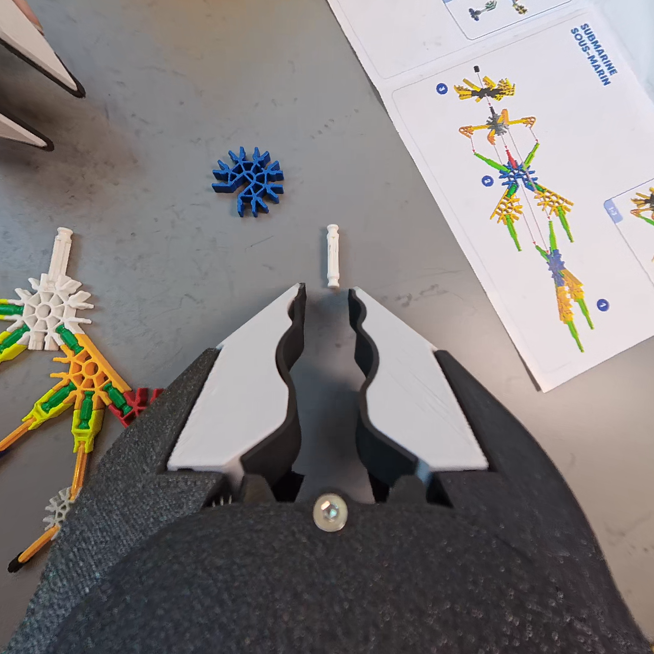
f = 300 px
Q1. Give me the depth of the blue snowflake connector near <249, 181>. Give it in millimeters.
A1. approx. 159 mm

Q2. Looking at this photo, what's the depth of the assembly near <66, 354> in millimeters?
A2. approx. 151 mm

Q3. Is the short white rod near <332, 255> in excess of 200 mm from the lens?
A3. nope

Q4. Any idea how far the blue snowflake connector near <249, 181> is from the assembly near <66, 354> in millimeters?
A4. approx. 128 mm

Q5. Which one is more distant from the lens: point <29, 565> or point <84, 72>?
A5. point <84, 72>

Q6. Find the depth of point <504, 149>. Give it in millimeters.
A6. approx. 168 mm

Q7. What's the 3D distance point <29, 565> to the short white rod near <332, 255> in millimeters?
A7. approx. 200 mm

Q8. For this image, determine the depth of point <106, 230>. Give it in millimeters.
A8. approx. 159 mm

